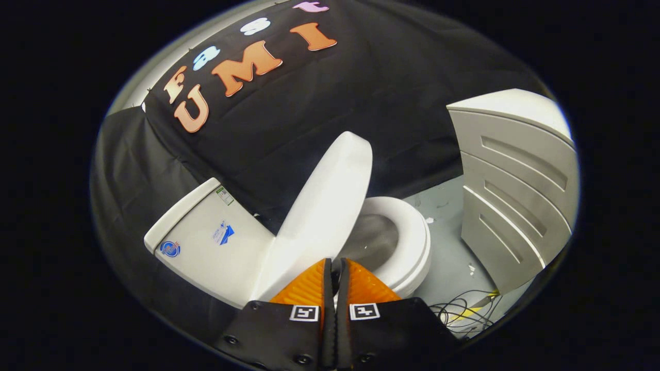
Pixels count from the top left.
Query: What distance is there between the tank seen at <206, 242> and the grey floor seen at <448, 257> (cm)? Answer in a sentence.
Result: Taking depth into account, the tank seen at <206, 242> and the grey floor seen at <448, 257> are 82.8 centimetres apart.
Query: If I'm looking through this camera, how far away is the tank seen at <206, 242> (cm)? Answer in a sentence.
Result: The tank seen at <206, 242> sits 33.1 centimetres from the camera.
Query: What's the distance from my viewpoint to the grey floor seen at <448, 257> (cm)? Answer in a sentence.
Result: The grey floor seen at <448, 257> is at a depth of 51.5 centimetres.
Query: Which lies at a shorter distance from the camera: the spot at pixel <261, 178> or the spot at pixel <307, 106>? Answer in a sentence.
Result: Checking the spot at pixel <261, 178> against the spot at pixel <307, 106>, the one with less depth is the spot at pixel <307, 106>.
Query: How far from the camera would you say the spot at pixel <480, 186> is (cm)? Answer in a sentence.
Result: Along the camera's viewing axis, the spot at pixel <480, 186> is 32.9 centimetres out.
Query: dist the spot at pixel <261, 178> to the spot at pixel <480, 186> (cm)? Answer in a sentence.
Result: The distance of the spot at pixel <261, 178> from the spot at pixel <480, 186> is about 113.4 centimetres.
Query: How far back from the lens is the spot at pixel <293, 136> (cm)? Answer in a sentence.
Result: The camera is separated from the spot at pixel <293, 136> by 87.9 centimetres.
